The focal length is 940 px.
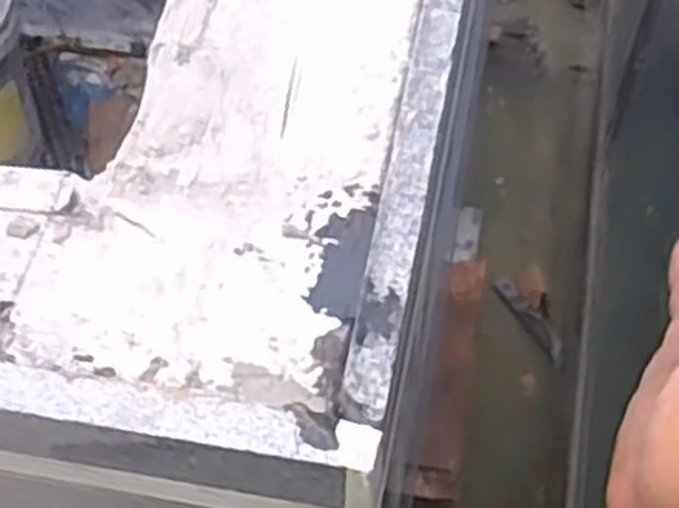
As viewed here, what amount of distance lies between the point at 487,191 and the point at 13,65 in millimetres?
905

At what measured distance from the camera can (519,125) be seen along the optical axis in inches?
76.57

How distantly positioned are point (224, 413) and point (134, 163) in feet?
0.764

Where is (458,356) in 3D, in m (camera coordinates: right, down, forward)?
(0.194, 0.169, 1.555)

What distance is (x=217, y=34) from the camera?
1.888 ft

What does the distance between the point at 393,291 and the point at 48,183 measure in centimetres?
24.8

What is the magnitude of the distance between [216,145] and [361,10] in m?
0.133

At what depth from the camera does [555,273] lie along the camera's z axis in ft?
5.759

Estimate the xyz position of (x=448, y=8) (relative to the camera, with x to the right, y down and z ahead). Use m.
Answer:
(0.048, -0.108, 0.434)

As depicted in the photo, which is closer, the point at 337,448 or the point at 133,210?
the point at 337,448

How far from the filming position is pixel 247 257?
1.589 ft

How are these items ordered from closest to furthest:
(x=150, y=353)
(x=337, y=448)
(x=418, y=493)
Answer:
(x=337, y=448), (x=150, y=353), (x=418, y=493)

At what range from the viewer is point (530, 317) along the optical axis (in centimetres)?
170.0

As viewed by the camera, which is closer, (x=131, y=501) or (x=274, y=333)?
(x=274, y=333)

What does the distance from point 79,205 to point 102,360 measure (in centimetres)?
9.6

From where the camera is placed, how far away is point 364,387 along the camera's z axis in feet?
1.084

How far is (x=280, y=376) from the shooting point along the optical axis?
447 millimetres

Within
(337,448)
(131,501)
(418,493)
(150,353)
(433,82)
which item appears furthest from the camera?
(418,493)

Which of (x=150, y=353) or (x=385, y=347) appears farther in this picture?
(x=150, y=353)

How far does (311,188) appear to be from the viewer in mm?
507

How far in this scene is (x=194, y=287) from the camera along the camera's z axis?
476 millimetres

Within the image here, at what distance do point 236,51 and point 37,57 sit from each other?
1558 millimetres

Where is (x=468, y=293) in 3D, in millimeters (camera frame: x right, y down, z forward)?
(216, 67, 1600)
